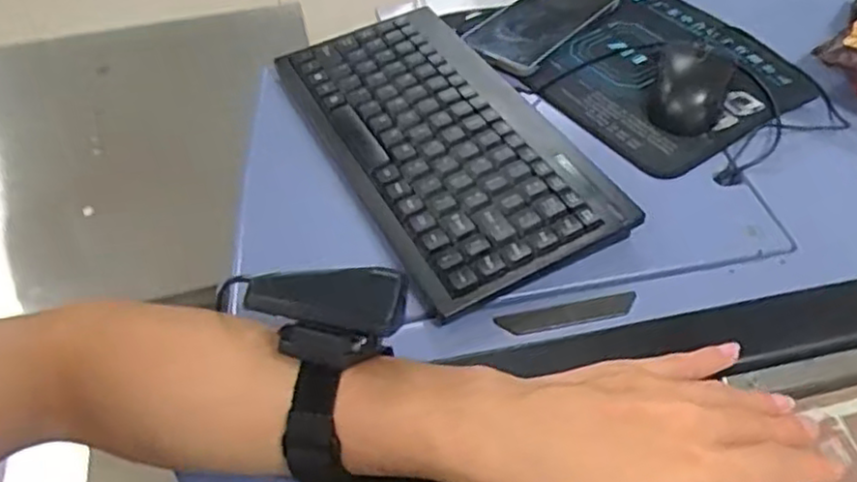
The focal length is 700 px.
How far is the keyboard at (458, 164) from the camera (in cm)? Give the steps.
Edges: (372, 24), (540, 275)
Actual size ~ 22.1 cm
Size in the image = sqrt((540 - 372)**2 + (275 - 24)**2) = 302 px
Distance from the camera = focal length * actual size / size in the image = 700 * 22.1 / 302 = 51.2 cm
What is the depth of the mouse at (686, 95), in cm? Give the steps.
Edges: (703, 46), (675, 135)
Actual size ~ 7.3 cm
Size in the image = sqrt((703 - 675)**2 + (135 - 46)**2) = 93 px
Distance from the camera = focal length * actual size / size in the image = 700 * 7.3 / 93 = 54.9 cm
